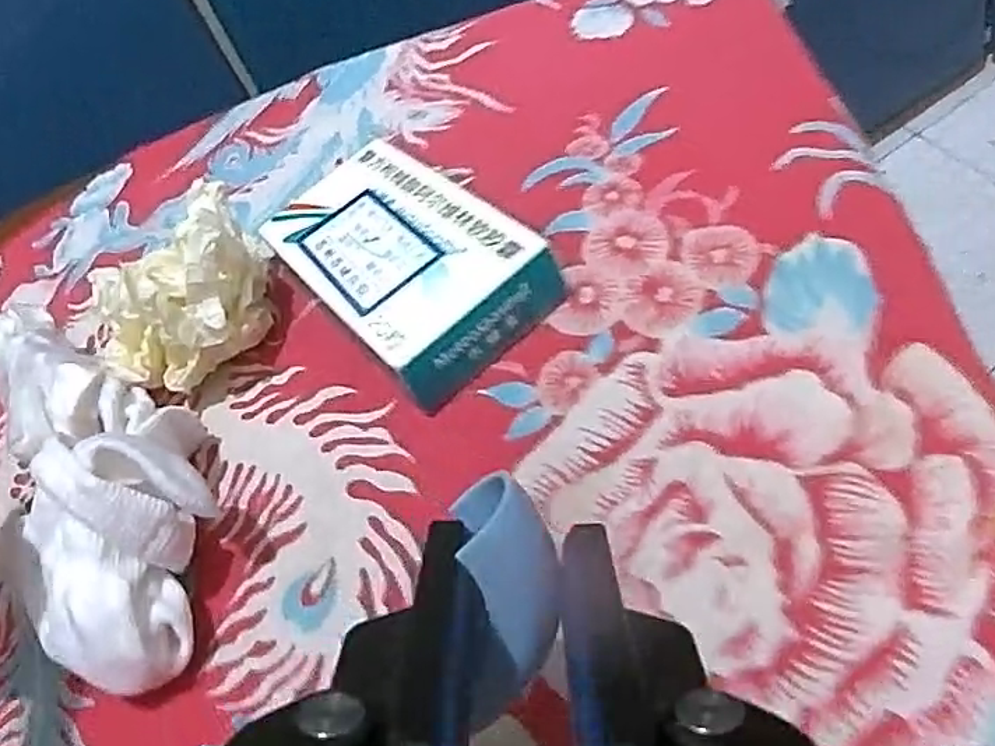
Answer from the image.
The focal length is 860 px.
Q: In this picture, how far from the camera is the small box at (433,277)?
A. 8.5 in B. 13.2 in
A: A
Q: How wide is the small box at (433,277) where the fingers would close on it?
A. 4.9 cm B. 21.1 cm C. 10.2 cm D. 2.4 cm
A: A
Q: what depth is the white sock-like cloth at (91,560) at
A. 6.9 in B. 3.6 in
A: A
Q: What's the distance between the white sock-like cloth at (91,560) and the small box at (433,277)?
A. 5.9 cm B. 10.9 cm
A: B
